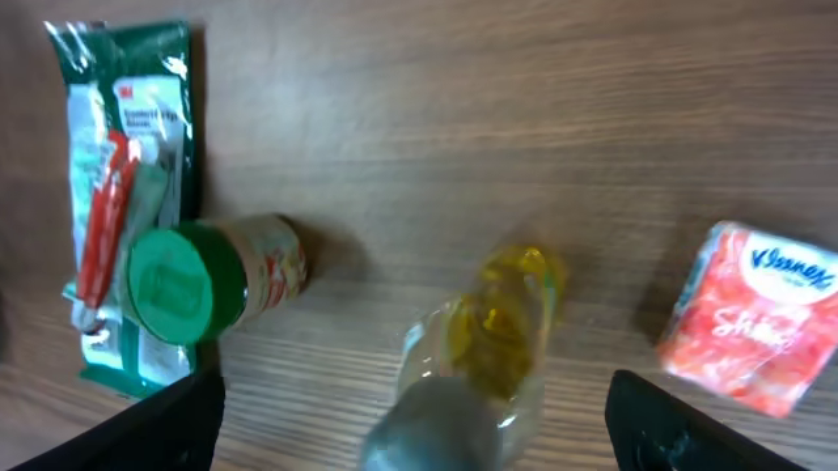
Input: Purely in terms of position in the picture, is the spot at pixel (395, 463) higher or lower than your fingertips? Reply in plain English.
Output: The spot at pixel (395, 463) is lower in the picture.
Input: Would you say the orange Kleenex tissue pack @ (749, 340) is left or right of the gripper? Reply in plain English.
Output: To center on the orange Kleenex tissue pack @ (749, 340), the arm must translate right.
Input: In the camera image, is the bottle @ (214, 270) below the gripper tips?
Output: No.
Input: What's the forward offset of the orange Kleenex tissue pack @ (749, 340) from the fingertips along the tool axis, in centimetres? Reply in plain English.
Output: Depth-wise, along the approach, the orange Kleenex tissue pack @ (749, 340) lies in front of the fingers by 7.5 centimetres.
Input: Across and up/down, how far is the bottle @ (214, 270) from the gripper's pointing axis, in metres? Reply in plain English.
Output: To center the bottle @ (214, 270) on the tool axis, the gripper moves 0.104 metres to the left and 0.036 metres down.
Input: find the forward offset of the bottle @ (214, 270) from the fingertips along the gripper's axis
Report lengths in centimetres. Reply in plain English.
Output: In the pointing direction, the distance still to close between the jaws and the bottle @ (214, 270) is 11.8 centimetres.
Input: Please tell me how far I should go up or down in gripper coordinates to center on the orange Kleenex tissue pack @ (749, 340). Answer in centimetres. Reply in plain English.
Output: For the arm to point straight at the orange Kleenex tissue pack @ (749, 340), its up/down shift in the gripper's own frame is 4.6 centimetres down.
